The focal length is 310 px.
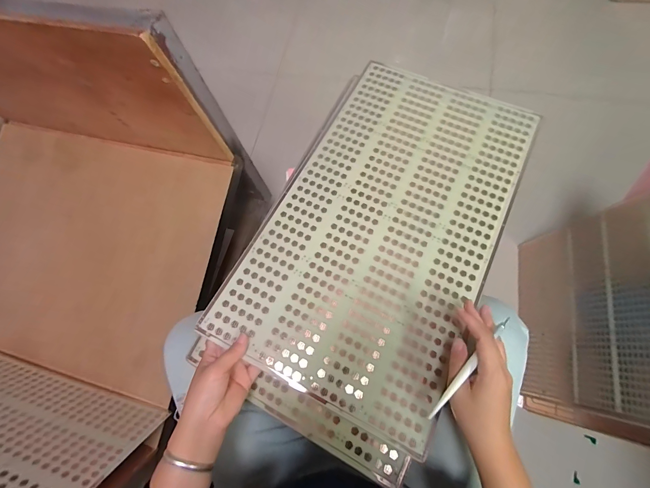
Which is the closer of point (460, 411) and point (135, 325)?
point (460, 411)

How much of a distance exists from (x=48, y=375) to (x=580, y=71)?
6.459 ft

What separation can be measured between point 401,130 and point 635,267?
48.4 centimetres

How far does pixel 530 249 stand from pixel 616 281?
25.4cm

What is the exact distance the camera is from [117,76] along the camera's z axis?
1.480 feet

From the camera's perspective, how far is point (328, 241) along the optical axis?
1.532 ft

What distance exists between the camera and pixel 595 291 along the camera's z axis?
611 millimetres

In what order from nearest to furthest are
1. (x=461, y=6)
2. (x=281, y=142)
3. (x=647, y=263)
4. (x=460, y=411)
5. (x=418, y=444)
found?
(x=460, y=411) → (x=418, y=444) → (x=647, y=263) → (x=281, y=142) → (x=461, y=6)

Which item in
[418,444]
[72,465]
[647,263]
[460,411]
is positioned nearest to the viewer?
[460,411]

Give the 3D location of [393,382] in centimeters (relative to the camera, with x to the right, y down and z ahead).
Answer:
(8.8, 17.7, 39.4)

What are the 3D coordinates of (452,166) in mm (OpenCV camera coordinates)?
(210, -127, 507)

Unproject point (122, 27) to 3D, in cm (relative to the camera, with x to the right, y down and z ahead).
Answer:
(-25.2, -26.8, 38.2)

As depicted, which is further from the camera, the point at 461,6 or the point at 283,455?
the point at 461,6

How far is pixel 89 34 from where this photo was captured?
39.8 centimetres

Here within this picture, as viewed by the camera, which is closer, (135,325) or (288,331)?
(288,331)

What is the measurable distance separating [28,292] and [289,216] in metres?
0.607

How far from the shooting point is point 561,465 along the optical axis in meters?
0.729

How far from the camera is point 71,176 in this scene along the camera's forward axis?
667mm

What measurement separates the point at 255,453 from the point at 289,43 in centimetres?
137.5

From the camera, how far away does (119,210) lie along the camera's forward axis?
0.651 metres

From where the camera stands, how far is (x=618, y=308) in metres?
0.562

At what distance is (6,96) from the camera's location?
0.622 metres

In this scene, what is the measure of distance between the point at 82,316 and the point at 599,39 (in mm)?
1917
